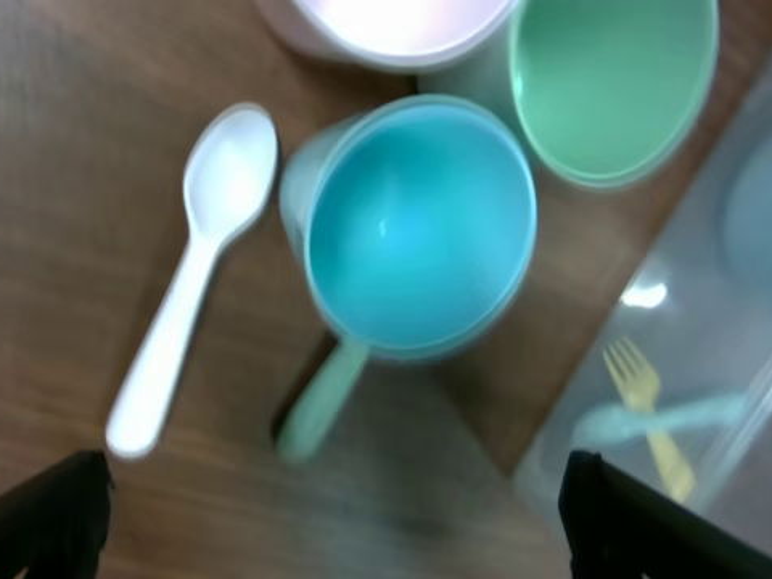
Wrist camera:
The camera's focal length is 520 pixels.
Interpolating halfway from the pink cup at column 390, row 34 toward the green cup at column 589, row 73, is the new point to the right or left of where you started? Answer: right
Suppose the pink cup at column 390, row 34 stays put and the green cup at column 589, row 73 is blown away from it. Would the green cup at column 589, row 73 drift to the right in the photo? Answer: yes
